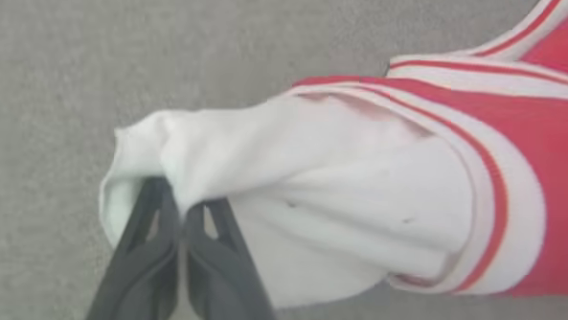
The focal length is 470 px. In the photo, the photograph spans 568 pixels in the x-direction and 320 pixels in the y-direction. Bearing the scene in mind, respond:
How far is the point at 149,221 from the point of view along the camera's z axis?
8.6 centimetres

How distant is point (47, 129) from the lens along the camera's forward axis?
18.8 cm

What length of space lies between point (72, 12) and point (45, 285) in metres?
0.13

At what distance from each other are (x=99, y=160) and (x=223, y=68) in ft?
0.23

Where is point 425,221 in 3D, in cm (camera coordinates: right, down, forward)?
(3.8, 1.7, 13.6)

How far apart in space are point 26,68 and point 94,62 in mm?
32

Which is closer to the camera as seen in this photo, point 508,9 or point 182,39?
point 182,39

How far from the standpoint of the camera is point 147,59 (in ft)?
0.69

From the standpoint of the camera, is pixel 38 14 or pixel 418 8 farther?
pixel 418 8

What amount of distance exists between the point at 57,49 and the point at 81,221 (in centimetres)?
8.7

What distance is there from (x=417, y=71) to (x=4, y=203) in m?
0.18

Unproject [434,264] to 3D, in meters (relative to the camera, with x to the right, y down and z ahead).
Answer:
(0.043, 0.030, 0.145)

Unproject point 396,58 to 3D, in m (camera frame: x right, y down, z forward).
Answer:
(0.051, -0.048, 0.230)

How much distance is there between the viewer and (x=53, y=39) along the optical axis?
0.21 meters

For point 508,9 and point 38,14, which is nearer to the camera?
point 38,14

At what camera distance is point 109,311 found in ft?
0.21

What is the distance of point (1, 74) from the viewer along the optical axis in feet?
0.64

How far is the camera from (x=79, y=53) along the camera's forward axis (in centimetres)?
20.6

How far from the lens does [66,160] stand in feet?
0.60

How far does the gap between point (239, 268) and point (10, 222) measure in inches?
5.41

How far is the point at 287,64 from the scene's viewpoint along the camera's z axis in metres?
0.22
